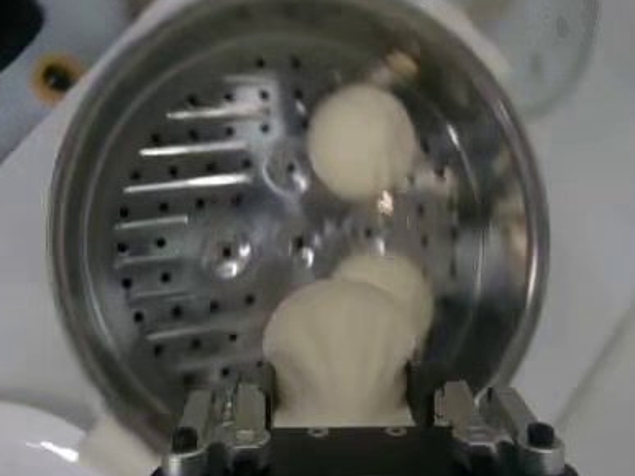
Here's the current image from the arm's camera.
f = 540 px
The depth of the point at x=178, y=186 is 36cm.
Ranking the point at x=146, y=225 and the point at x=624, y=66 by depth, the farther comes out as the point at x=624, y=66.
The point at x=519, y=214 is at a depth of 36cm.
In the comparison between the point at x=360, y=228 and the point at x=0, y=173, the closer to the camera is the point at x=360, y=228.
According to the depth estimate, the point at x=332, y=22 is 35cm from the camera.
